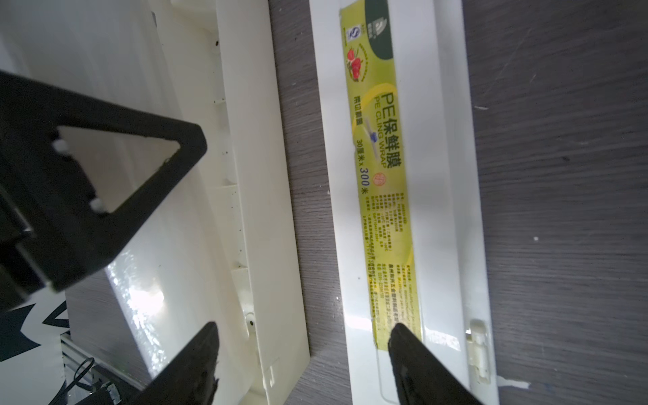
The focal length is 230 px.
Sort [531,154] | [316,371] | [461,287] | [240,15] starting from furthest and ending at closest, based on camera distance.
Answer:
[316,371] > [240,15] > [461,287] > [531,154]

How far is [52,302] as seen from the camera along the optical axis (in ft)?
1.81

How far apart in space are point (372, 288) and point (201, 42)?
0.854 ft

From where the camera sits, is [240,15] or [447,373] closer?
[447,373]

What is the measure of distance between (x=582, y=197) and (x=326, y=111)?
0.16m

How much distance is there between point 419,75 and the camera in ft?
0.49

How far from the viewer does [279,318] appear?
179 millimetres

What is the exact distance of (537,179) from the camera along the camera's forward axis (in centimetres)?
13.1

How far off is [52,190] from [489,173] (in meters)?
0.21

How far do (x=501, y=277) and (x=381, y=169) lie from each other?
0.318 feet

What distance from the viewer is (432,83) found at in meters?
0.15

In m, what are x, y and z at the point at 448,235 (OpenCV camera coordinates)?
(0.087, 0.019, 0.149)

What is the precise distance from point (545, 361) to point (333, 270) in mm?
141

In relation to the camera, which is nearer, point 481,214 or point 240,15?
point 481,214

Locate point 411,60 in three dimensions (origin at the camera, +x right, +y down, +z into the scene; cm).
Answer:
(6.3, -8.7, 14.9)

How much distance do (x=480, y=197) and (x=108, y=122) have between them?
201 millimetres

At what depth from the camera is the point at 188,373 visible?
2.77 inches

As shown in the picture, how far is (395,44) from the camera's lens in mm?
149

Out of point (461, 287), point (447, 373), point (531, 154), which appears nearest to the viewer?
point (447, 373)

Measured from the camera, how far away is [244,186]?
15.7 centimetres

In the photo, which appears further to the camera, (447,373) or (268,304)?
(268,304)

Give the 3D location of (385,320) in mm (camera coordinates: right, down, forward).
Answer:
(49, 76, 159)

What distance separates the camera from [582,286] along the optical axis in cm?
12.5
